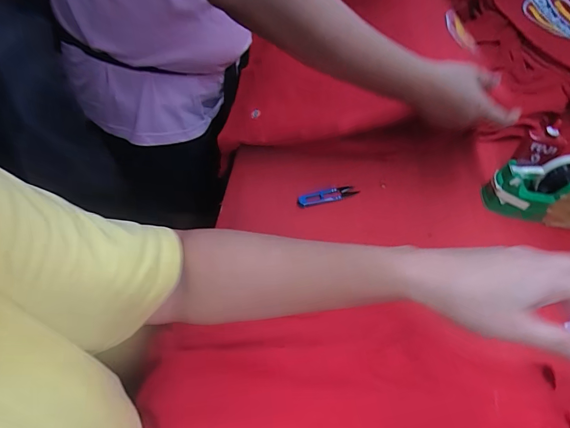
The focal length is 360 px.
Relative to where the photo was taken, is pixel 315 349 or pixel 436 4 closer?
pixel 315 349

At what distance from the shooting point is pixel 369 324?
399 millimetres

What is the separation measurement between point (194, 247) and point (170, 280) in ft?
0.116

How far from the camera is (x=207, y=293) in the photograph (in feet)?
0.967

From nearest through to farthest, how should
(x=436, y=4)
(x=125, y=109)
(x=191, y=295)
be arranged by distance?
(x=191, y=295)
(x=125, y=109)
(x=436, y=4)

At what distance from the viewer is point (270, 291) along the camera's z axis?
287mm

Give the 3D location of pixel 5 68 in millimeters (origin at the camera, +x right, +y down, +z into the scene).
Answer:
(-763, -398, 1022)

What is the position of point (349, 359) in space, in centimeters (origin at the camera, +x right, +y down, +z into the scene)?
(7.0, 15.7, 38.5)

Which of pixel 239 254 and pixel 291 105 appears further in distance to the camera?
pixel 291 105

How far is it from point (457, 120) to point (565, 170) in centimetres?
19.3

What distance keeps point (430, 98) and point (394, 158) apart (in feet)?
0.511

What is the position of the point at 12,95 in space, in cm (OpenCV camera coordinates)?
(-74.6, -32.4, 102.5)

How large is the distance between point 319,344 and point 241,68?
572 mm

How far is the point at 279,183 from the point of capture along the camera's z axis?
2.109 ft

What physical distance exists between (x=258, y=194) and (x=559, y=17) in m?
0.890

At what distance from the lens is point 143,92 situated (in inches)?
24.25

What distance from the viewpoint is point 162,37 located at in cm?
56.3

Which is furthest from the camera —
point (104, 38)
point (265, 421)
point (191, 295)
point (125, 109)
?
point (125, 109)

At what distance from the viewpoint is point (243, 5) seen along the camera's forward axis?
1.729 ft

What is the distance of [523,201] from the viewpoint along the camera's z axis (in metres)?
0.531

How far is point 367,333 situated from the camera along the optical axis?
1.298 ft

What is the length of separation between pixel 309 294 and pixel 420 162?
43.5 centimetres

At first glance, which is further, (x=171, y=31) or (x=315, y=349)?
(x=171, y=31)
